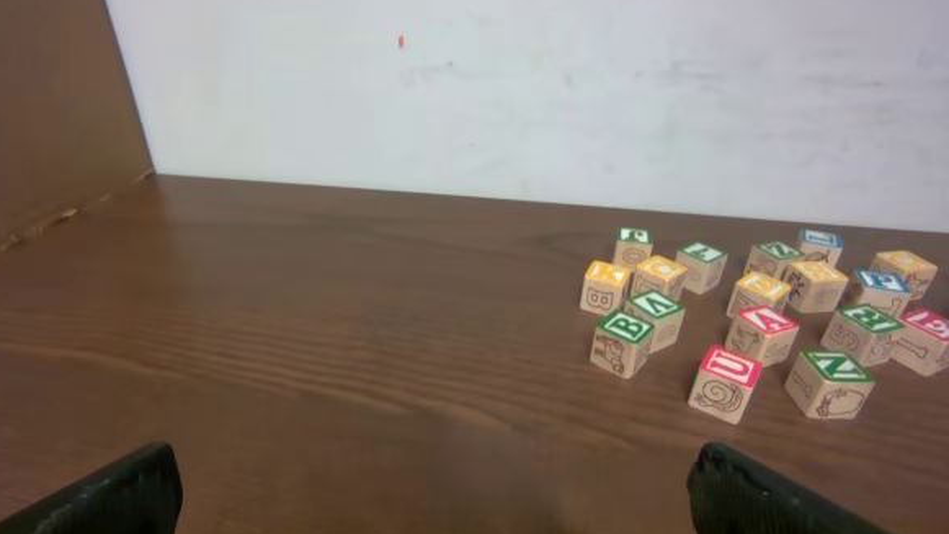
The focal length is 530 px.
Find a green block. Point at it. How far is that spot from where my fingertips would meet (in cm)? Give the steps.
Where the fingertips would meet: at (424, 474), depth ≈ 9.5 cm
Green block: at (619, 324), depth ≈ 35.8 cm
Forward = object depth - fingertip depth = 35.8 - 9.5 = 26.3 cm
Right of the fingertips ≈ 12.9 cm
Down from the fingertips ≈ -0.8 cm
Straight-line distance = sqrt(forward^2 + right^2 + down^2) = sqrt(26.3^2 + 12.9^2 + (-0.8)^2) = 29.3 cm
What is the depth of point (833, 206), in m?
0.55
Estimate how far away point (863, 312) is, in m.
0.36
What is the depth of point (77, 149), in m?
0.60
